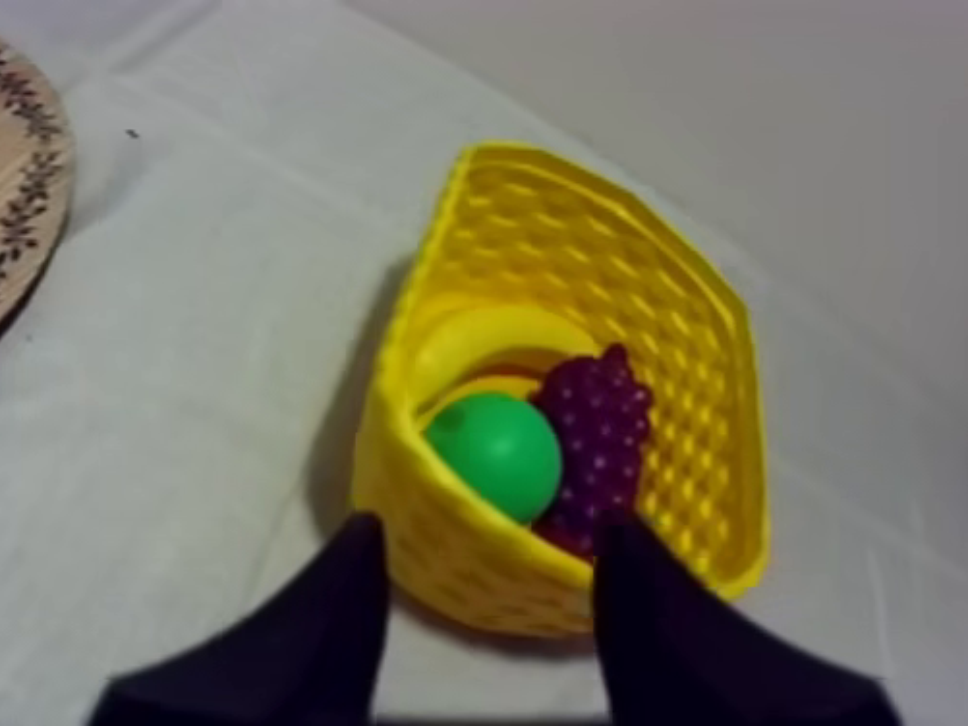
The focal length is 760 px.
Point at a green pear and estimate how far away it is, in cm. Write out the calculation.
Position in the image: (495, 454)
Edge pixels: (454, 400), (553, 498)
Size in the image = √((553 - 454)² + (498 - 400)²) = 139 px
Physical size ≈ 6.0 cm
Distance from the camera = focal length × physical size / size in the image = 760 × 6.0 / 139 = 32.8 cm
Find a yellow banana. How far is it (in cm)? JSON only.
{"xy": [499, 338], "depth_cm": 37.9}
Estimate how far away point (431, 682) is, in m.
0.293
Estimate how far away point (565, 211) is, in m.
0.386
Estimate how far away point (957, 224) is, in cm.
58.4
